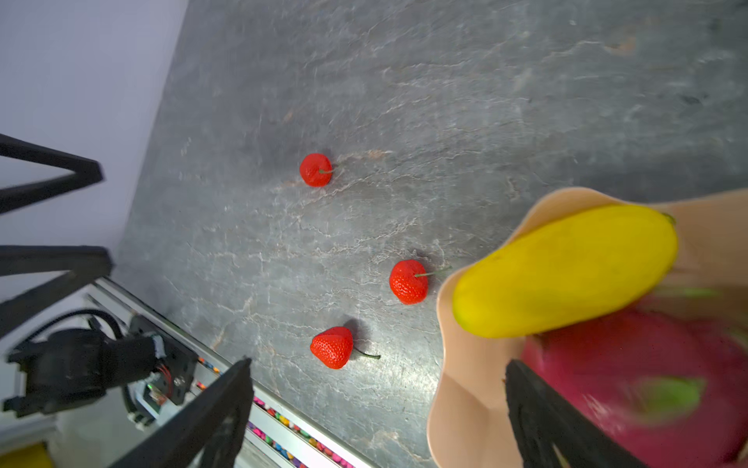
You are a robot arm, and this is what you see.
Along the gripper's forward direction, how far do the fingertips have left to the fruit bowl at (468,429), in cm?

about 4.3 cm

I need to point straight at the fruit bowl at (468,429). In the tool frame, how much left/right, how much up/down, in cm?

6.6 cm right; 11.8 cm down

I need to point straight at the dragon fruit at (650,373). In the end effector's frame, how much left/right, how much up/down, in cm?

13.1 cm right; 2.7 cm down

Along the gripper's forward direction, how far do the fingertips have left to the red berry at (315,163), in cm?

about 25.2 cm

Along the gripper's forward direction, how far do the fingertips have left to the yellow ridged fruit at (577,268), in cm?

about 5.0 cm

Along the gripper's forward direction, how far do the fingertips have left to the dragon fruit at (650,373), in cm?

about 1.8 cm

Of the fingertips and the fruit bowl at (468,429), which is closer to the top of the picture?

the fingertips

